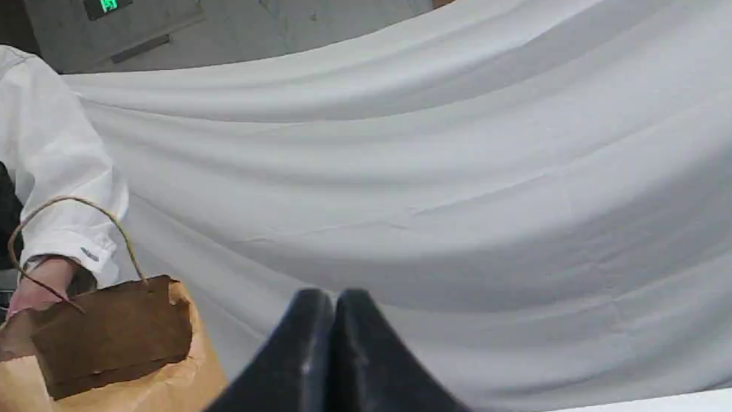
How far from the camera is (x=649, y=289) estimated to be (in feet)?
3.738

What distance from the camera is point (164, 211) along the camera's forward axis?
1297 mm

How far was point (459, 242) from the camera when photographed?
1151 millimetres

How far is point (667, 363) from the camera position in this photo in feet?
3.784

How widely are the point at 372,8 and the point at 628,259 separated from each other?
3.748m

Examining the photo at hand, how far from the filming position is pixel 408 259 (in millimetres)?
1170

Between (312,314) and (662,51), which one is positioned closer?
(312,314)

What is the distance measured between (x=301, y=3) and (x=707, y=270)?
411.4 cm

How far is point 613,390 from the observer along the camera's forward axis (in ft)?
3.825

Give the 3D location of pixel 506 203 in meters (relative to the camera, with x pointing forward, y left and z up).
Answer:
(1.141, -0.232, 0.004)

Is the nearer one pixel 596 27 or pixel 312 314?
pixel 312 314

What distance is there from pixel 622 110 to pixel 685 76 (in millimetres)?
101

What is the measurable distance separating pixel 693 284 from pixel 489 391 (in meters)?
0.371

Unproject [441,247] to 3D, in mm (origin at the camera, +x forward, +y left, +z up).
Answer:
(1158, -127, -70)

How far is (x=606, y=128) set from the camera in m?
1.105

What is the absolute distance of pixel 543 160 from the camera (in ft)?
3.709

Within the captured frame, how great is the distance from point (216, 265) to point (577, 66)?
72.6 cm

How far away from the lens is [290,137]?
1256mm

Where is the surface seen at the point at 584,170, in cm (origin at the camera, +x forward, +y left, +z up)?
(111.4, -35.0, 5.7)

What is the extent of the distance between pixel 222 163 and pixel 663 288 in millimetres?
791

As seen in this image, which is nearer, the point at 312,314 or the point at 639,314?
the point at 312,314
